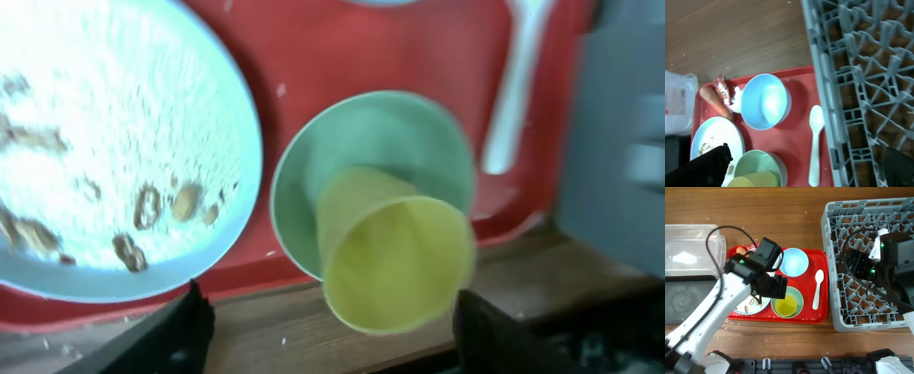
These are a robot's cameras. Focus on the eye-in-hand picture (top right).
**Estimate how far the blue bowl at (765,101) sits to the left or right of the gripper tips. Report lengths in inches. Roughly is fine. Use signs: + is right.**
-4

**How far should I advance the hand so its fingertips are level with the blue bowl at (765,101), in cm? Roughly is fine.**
29

